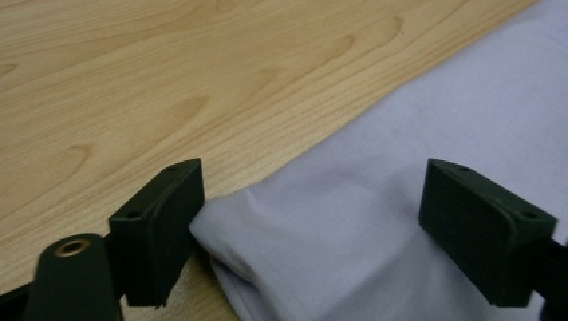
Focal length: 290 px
Is the gap between the camera and the point at (19, 282) smaller than 0.041 metres? no
From where this photo was taken, how far away is the point at (145, 250), in metres? 0.062 metres
please estimate depth for the point at (304, 158)
(in metres) 0.098 metres
